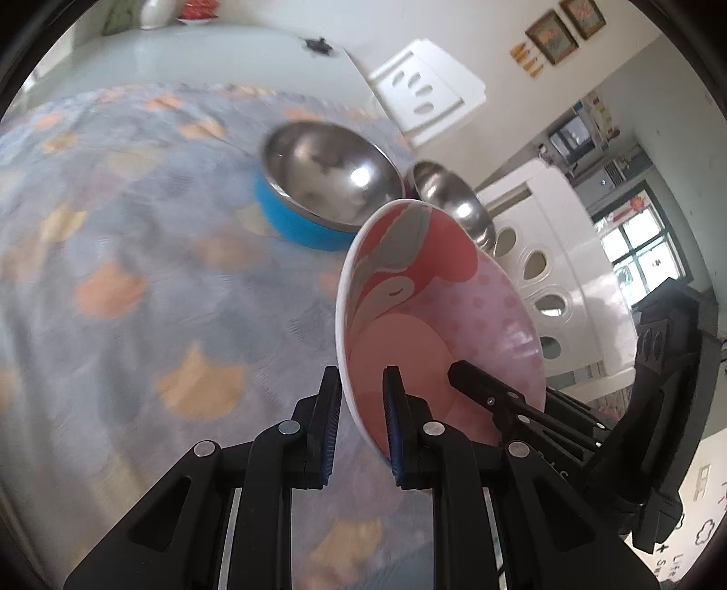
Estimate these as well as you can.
Between the spot at column 470, row 419 and the spot at column 166, row 110, how much farther out is the latter? Round it.
Answer:
4 centimetres behind.
need distance the spot at column 166, row 110 to the spot at column 247, row 220
Round it.
Answer:
Just about 21 centimetres.
What's the length of the vector from the spot at column 223, row 122 to the spot at column 309, row 333? Round it.
Answer:
Approximately 26 centimetres.
the camera and the spot at column 168, row 244 less than 33 centimetres apart? Reply YES or NO.
Answer:
YES
